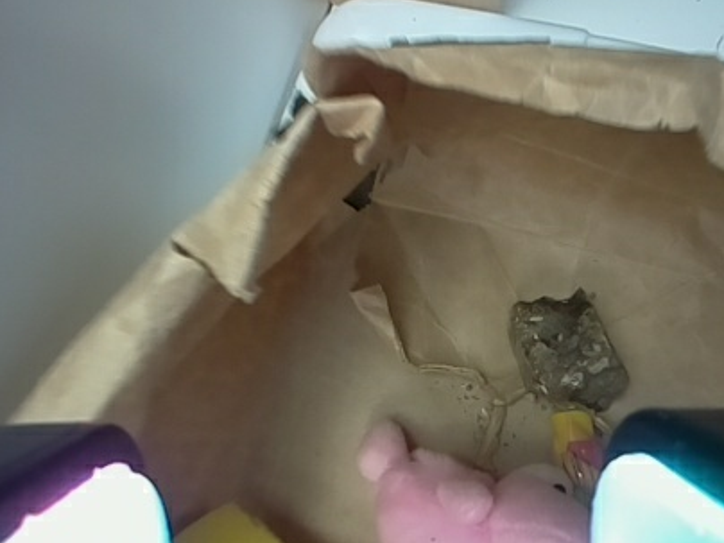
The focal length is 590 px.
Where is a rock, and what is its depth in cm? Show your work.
Pixel: (563, 352)
Edges: (552, 300), (583, 403)
Apparent size = sqrt((583 - 552)**2 + (403 - 300)**2) = 108 px
True size ~ 3.4 cm
Distance from the camera = focal length * true size / apparent size = 590 * 3.4 / 108 = 18.6 cm
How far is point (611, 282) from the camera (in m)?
0.206
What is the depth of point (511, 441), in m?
0.200
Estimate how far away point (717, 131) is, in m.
0.101
